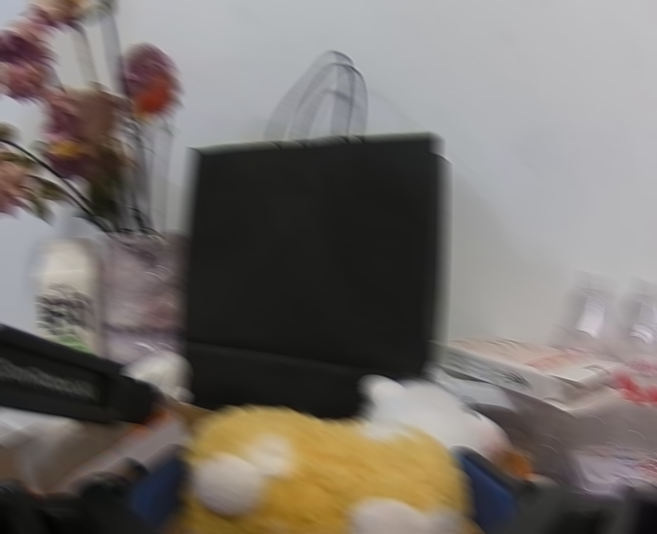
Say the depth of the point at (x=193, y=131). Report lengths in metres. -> roughly 0.579 metres
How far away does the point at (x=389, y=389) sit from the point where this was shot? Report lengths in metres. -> roughly 0.179 metres
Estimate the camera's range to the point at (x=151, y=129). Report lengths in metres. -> roughly 0.591 metres
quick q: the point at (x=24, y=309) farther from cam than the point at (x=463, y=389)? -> yes
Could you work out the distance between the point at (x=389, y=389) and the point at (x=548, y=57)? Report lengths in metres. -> roughly 0.441 metres
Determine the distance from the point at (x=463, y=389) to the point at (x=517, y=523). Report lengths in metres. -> roughly 0.305 metres
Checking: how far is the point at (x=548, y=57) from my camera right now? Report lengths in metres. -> roughly 0.427 metres
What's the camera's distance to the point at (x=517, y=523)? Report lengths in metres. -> roughly 0.067 metres
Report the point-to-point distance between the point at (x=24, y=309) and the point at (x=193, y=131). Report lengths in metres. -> roughly 0.499 metres
